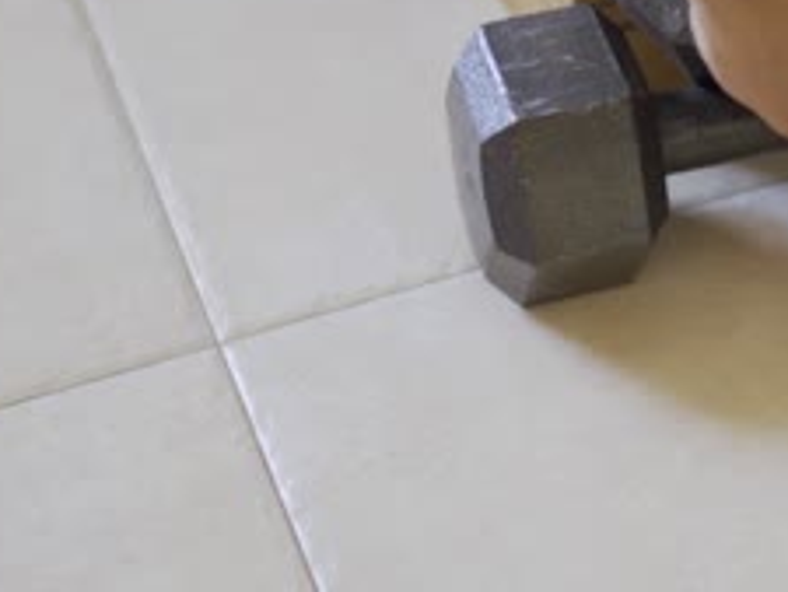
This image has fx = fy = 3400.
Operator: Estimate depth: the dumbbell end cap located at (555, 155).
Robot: about 4.0ft
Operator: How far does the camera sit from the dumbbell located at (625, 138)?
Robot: about 4.0ft
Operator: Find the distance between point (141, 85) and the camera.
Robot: about 4.5ft
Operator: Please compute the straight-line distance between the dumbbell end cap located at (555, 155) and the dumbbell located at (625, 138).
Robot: about 0.1ft
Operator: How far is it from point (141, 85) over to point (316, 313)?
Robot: about 0.5ft
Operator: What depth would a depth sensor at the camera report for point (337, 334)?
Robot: about 4.2ft
